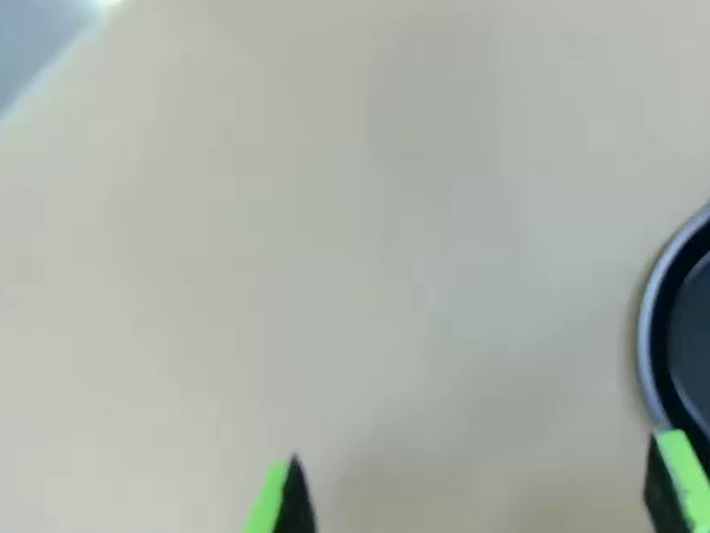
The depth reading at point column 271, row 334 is 265mm.
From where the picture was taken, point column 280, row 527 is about 111mm away.
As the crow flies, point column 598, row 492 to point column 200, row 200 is 215mm.
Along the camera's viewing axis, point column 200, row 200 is 285mm out.
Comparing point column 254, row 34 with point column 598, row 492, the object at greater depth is point column 254, row 34.
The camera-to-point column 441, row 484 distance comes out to 235mm.
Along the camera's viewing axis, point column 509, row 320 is 235mm out.
